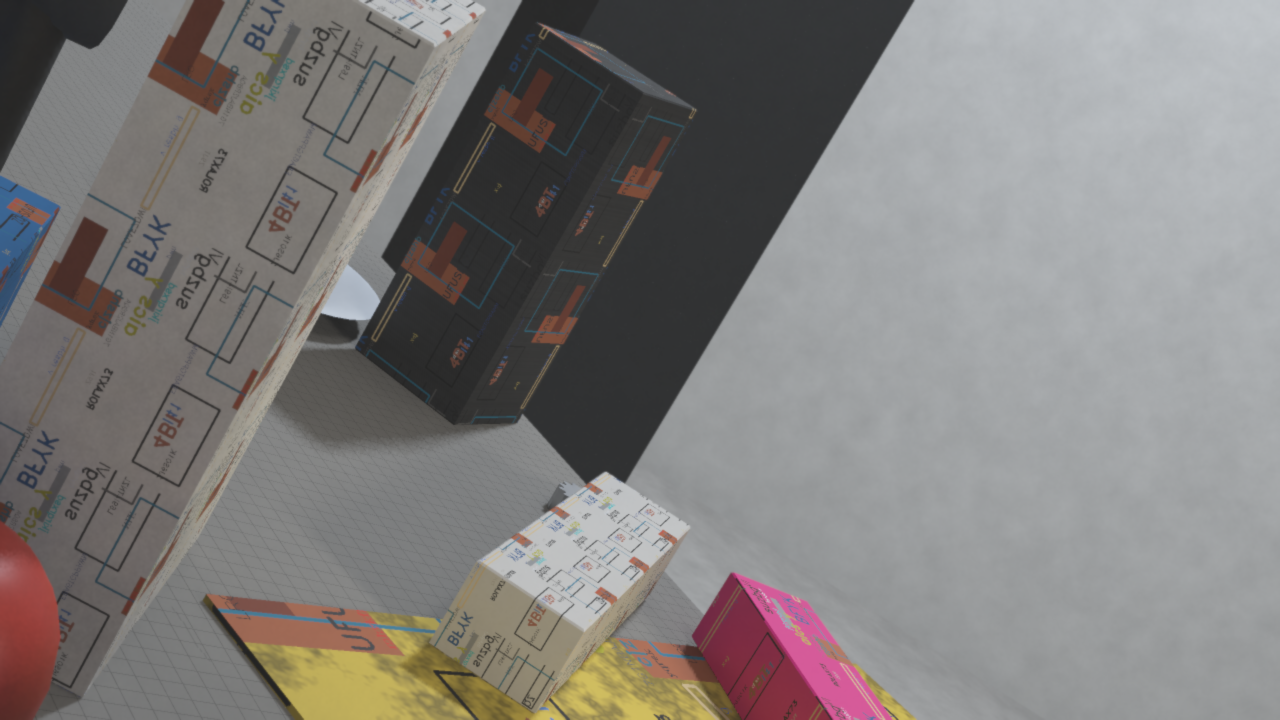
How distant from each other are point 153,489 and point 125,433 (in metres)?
0.018

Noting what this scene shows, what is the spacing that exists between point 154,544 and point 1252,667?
2.997 meters

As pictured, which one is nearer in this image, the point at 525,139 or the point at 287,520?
the point at 287,520

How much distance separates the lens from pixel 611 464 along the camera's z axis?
2378 millimetres

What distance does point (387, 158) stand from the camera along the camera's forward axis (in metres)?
0.602

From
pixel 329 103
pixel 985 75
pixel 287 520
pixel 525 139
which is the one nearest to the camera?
pixel 329 103

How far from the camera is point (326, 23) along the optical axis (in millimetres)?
539

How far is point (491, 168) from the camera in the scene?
1.003 meters

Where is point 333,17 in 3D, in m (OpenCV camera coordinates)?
(-0.084, -0.094, 0.539)

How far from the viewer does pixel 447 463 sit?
95.3cm

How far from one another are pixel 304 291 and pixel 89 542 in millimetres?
99

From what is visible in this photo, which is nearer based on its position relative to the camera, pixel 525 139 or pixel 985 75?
pixel 525 139

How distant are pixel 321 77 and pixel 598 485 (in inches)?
15.31

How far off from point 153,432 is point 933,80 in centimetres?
282.4

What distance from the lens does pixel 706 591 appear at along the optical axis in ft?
9.965

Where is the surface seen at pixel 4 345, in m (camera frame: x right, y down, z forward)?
(-0.257, -0.006, 0.797)

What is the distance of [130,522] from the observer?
0.575 metres

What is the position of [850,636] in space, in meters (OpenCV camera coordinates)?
(0.344, 0.452, 3.220)

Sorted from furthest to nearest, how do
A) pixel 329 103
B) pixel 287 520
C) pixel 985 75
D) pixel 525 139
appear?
pixel 985 75 → pixel 525 139 → pixel 287 520 → pixel 329 103

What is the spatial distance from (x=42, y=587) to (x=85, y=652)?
0.094 meters

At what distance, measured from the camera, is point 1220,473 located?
3266mm

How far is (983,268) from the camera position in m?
3.302
